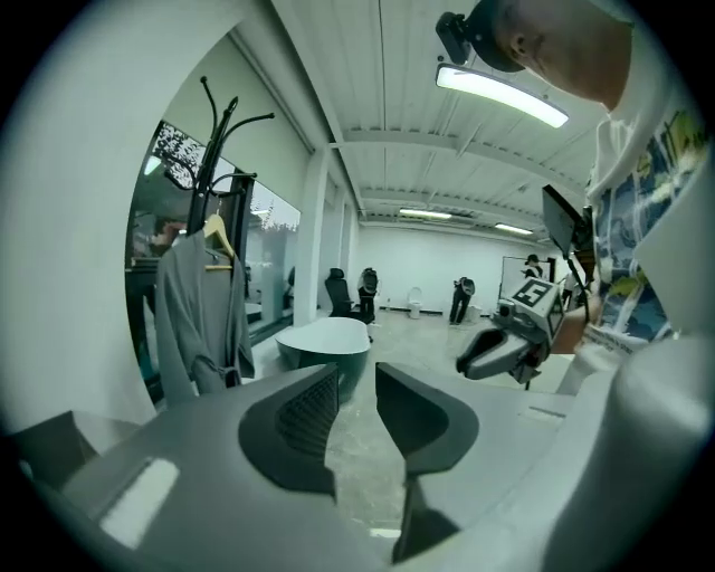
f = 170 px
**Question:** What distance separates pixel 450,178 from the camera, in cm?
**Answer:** 244.5 cm from the camera.

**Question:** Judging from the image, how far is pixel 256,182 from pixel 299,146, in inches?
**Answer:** Looks like 32.2 in.

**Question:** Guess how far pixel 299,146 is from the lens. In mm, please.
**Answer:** Roughly 1447 mm from the viewpoint.

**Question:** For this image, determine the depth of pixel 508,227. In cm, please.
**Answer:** I'd estimate 319.9 cm.

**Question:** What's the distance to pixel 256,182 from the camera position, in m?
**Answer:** Maybe 1.048 m.

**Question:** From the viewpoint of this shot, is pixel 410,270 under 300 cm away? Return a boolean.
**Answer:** false

